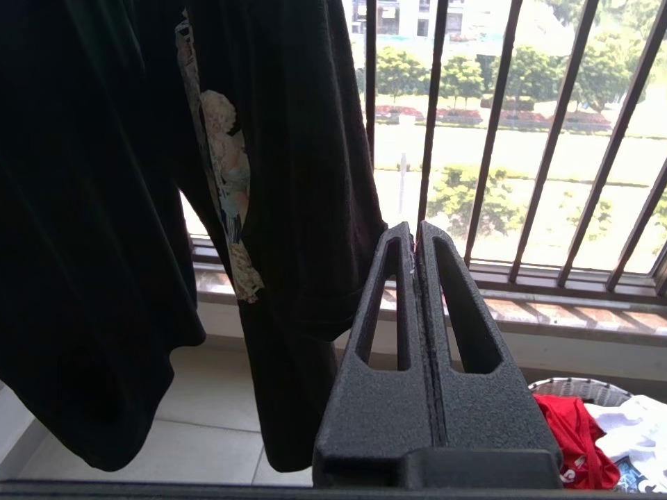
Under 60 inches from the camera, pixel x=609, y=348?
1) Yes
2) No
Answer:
1
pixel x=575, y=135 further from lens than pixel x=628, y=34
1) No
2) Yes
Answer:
2
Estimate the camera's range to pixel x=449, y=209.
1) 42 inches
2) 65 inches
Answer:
1
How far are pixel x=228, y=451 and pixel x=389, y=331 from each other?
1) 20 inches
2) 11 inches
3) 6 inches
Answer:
1
